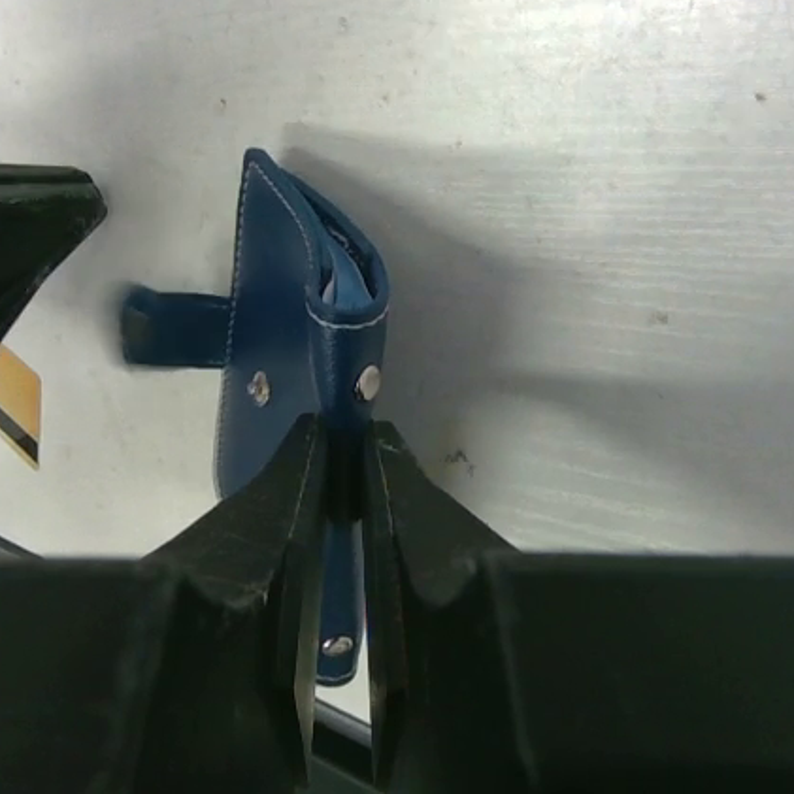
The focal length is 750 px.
tool tip to the navy card holder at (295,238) (mm) ... 41
